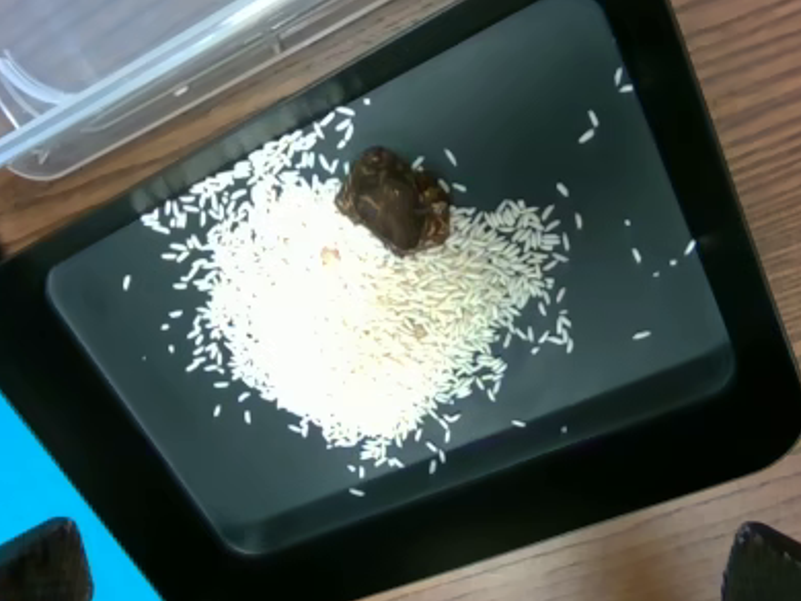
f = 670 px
Is the black tray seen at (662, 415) less than 10 cm away from the gripper tips or not?
nope
